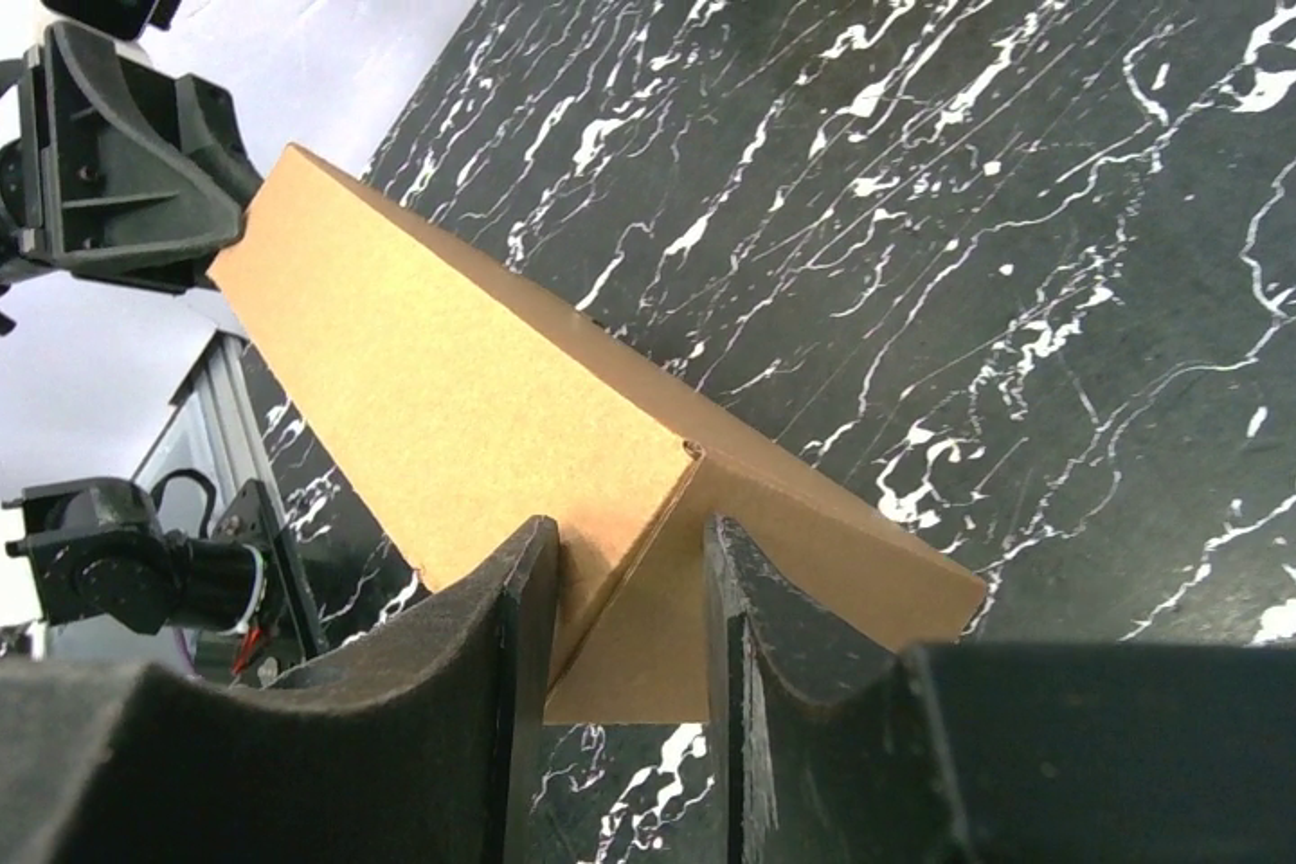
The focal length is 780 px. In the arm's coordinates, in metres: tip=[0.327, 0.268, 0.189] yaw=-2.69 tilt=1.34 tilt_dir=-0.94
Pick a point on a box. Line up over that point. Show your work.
Box: pixel (492, 418)
Where the gripper would land: (630, 532)
Offset right in the picture: about -0.035 m
Offset up in the picture: about 0.033 m
Picture right, in the arm's axes = (cos(yaw), sin(yaw)) = (cos(-2.69), sin(-2.69)) = (-0.900, -0.436)
Picture up, in the arm's axes = (-sin(yaw), cos(yaw)) = (0.436, -0.900)
Move = offset right * picture right + offset up * picture up = -0.035 * (-0.900, -0.436) + 0.033 * (0.436, -0.900) = (0.046, -0.014) m
New position = tip + move = (0.327, 0.268) + (0.046, -0.014) = (0.373, 0.254) m
Distance to move = sqrt(0.046^2 + (-0.014)^2) = 0.048 m
Lined up already (within 0.02 m)? 0.048 >= 0.02, so no
